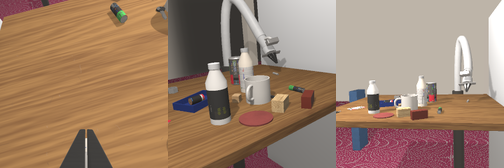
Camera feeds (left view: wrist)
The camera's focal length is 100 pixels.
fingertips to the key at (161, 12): 33 cm
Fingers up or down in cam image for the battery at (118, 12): up
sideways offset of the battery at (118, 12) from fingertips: right by 8 cm
